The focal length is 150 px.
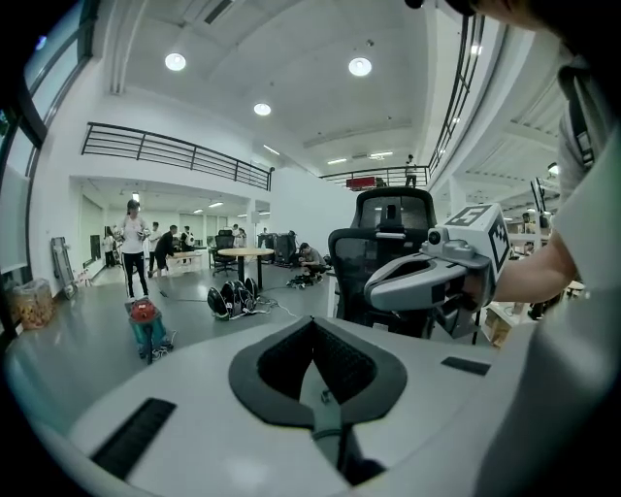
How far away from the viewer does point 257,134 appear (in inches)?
192.23

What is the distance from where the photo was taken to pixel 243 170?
194.11 inches

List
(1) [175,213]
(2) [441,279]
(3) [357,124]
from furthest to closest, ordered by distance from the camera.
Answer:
(1) [175,213], (3) [357,124], (2) [441,279]

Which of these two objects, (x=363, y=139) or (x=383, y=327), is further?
(x=363, y=139)

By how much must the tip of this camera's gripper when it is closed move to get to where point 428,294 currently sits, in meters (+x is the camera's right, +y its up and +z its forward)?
(0.104, 0.008, 0.004)

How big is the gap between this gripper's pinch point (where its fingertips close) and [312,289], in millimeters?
2805

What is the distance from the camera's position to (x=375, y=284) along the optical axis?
0.455ft

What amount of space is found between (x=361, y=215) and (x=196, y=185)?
4.752m

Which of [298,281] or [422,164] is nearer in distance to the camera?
[298,281]

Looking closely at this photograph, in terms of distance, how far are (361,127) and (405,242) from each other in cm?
770.5

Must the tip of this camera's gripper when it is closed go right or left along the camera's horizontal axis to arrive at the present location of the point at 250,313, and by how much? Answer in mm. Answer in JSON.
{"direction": "left", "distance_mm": 794}

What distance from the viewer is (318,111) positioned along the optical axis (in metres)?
4.646

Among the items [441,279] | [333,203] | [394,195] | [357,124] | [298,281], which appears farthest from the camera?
[357,124]

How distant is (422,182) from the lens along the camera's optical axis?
4.667m

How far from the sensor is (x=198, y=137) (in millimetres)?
3194

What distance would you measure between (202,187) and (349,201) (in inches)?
174.00

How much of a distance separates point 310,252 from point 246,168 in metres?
4.366

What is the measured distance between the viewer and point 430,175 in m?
4.196

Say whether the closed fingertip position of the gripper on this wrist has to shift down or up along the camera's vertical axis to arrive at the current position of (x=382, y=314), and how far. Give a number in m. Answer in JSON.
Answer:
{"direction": "down", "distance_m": 0.214}

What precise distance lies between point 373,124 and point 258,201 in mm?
6126

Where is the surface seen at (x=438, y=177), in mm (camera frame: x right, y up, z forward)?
(3338, 1815, 2905)

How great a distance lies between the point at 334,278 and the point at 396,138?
827.0 centimetres

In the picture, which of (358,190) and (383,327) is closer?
(383,327)

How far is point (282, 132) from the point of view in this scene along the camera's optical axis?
5834 mm

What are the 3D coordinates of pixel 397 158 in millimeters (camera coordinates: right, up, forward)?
(4926, 4982, 6884)

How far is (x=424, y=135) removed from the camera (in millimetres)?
4016

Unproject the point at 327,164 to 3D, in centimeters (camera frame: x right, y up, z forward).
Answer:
(109.1, 524.8, 865.2)
